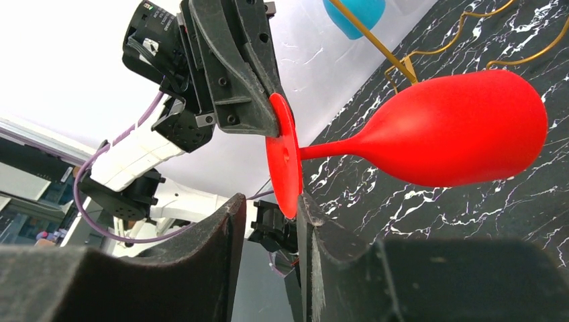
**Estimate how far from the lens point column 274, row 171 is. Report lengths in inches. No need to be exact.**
The camera is 8 in from point column 274, row 171.

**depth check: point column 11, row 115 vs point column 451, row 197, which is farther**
Point column 11, row 115 is further.

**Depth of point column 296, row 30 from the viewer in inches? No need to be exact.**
Roughly 27 in from the viewpoint.

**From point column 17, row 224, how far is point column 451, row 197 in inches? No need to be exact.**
It comes to 141 in.

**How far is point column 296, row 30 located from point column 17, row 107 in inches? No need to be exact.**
Roughly 27 in.

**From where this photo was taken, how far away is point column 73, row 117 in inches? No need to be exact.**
28 in from the camera.

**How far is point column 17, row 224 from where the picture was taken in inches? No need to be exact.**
Looks like 105 in.

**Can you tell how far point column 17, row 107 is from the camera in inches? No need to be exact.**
26 in or so.

